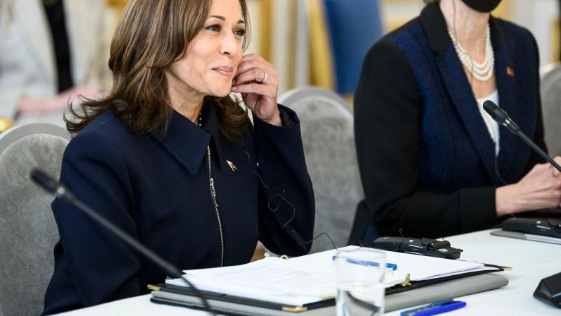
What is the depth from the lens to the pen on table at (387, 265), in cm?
436.8
